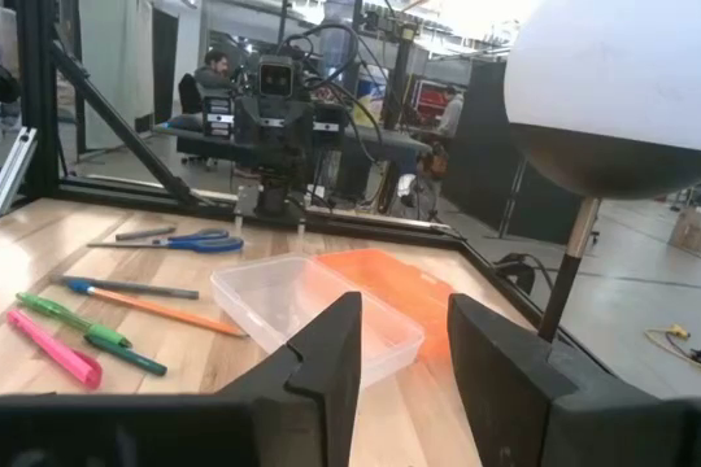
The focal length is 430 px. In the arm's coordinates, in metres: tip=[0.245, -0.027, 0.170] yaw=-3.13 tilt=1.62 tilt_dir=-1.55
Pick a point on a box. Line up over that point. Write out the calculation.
Box: pixel (277, 291)
Going straight down, the gripper lands: below the image
Error right in the image ≈ -0.075 m
Error up in the image ≈ 0.369 m
Image right, in the arm's axes = (cos(yaw), sin(yaw)) = (cos(-3.13), sin(-3.13)) = (-1.000, -0.012)
Image up, in the arm's axes = (-sin(yaw), cos(yaw)) = (0.012, -1.000)
Move = error right * image right + error up * image up = -0.075 * (-1.000, -0.012) + 0.369 * (0.012, -1.000) = (0.079, -0.368) m
Target = tip + move = (0.245, -0.027) + (0.079, -0.368) = (0.324, -0.395) m
Length of the move = sqrt(0.079^2 + (-0.368)^2) = 0.376 m
Lined up to begin with (within 0.02 m)? 0.376 >= 0.02, so no
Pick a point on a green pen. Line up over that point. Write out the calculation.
Green pen: pixel (43, 305)
Going straight down, the gripper lands: below the image
Error right in the image ≈ -0.271 m
Error up in the image ≈ 0.253 m
Image right, in the arm's axes = (cos(yaw), sin(yaw)) = (cos(-3.13), sin(-3.13)) = (-1.000, -0.012)
Image up, in the arm's axes = (-sin(yaw), cos(yaw)) = (0.012, -1.000)
Move = error right * image right + error up * image up = -0.271 * (-1.000, -0.012) + 0.253 * (0.012, -1.000) = (0.274, -0.250) m
Target = tip + move = (0.245, -0.027) + (0.274, -0.250) = (0.519, -0.277) m
Length of the move = sqrt(0.274^2 + (-0.250)^2) = 0.371 m
Lined up to begin with (within 0.02 m)? 0.371 >= 0.02, so no
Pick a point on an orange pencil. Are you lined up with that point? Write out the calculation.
Orange pencil: pixel (81, 287)
Going straight down, the gripper lands: below the image
Error right in the image ≈ -0.266 m
Error up in the image ≈ 0.298 m
Image right, in the arm's axes = (cos(yaw), sin(yaw)) = (cos(-3.13), sin(-3.13)) = (-1.000, -0.012)
Image up, in the arm's axes = (-sin(yaw), cos(yaw)) = (0.012, -1.000)
Move = error right * image right + error up * image up = -0.266 * (-1.000, -0.012) + 0.298 * (0.012, -1.000) = (0.270, -0.295) m
Target = tip + move = (0.245, -0.027) + (0.270, -0.295) = (0.515, -0.322) m
Length of the move = sqrt(0.270^2 + (-0.295)^2) = 0.400 m
Lined up (within 0.02 m)? 0.400 >= 0.02, so no
